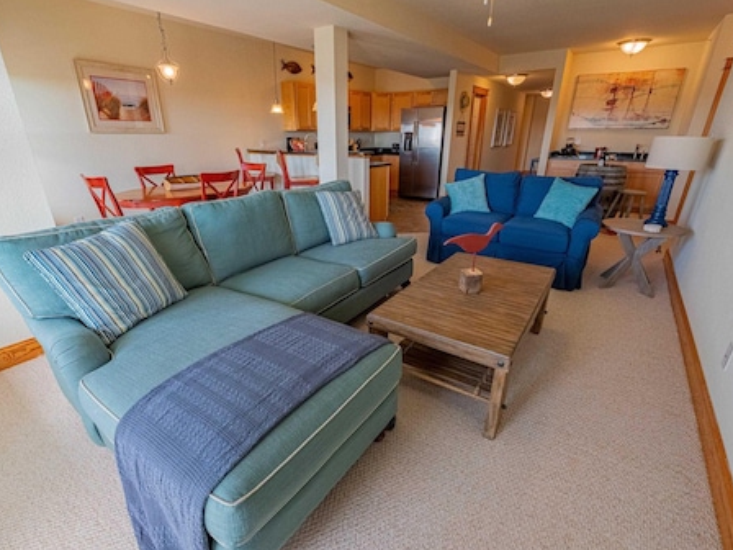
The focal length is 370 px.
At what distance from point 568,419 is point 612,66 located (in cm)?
623

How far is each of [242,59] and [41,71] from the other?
2.57m

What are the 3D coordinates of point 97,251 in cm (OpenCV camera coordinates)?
(-113, -10, 153)

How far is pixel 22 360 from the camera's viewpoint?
2.13 m

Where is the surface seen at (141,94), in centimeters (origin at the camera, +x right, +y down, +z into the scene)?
(-283, -225, 463)

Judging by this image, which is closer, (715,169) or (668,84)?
(715,169)

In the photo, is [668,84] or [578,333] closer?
[578,333]

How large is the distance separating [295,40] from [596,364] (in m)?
4.07

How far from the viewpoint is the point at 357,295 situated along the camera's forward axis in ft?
7.66

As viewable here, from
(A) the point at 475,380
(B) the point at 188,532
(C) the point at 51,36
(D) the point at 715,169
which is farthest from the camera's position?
(C) the point at 51,36

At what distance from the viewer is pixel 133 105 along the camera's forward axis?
4581mm

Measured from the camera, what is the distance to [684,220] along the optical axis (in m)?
3.56

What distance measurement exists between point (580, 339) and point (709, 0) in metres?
3.83

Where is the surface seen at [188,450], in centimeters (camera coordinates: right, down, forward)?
(-46, 46, 93)

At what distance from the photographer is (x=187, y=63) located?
4990mm

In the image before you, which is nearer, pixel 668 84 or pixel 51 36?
pixel 51 36

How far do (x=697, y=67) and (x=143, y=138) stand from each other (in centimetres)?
747

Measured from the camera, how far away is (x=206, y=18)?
3.28m

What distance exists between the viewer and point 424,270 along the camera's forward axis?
3.55 metres

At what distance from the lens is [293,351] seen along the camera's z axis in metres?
1.33

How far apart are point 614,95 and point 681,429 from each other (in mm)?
5865

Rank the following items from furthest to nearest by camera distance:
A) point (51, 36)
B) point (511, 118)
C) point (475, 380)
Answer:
1. point (511, 118)
2. point (51, 36)
3. point (475, 380)

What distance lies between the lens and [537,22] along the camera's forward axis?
4.41 m
